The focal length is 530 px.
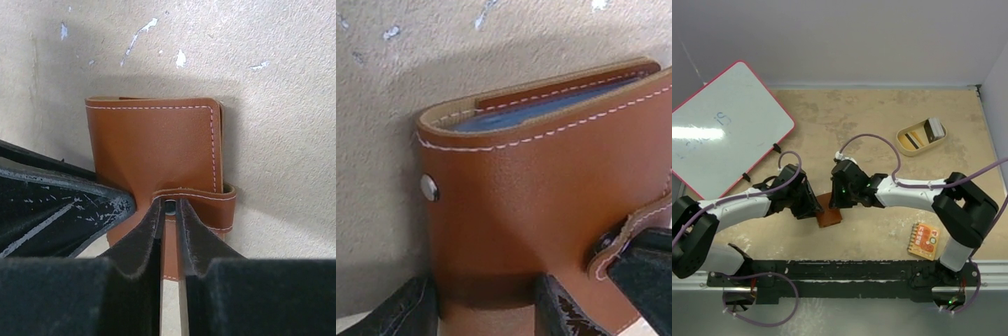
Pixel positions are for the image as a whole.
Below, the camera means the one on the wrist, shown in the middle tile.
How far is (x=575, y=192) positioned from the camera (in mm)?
132

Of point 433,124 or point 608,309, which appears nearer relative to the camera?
point 433,124

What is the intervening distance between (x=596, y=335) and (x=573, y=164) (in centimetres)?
4.4

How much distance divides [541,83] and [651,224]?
0.191ft

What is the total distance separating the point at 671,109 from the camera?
0.453 ft

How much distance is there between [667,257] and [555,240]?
30 millimetres

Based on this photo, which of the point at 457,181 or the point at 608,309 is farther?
the point at 608,309

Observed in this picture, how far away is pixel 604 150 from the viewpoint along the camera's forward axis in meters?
0.130

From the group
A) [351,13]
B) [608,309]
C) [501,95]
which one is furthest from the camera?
[608,309]

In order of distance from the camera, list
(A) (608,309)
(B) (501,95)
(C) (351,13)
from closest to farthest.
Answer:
(C) (351,13) < (B) (501,95) < (A) (608,309)

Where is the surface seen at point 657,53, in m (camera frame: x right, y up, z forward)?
(0.043, 0.032, 0.150)

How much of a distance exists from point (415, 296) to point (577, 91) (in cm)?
6.4

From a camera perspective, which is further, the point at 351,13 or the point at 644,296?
the point at 644,296

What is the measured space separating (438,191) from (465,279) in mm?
28

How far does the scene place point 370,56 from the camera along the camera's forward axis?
0.351ft

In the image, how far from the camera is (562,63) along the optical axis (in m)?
0.134

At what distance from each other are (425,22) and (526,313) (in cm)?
8.5

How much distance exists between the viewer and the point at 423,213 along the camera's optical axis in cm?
13.6

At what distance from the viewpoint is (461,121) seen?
0.393ft

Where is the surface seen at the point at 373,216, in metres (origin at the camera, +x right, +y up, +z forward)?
(-0.031, -0.012, 0.128)

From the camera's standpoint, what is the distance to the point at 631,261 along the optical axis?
0.471ft

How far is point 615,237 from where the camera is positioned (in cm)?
15.1

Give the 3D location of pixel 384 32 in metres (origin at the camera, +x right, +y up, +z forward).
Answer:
(-0.024, 0.027, 0.106)
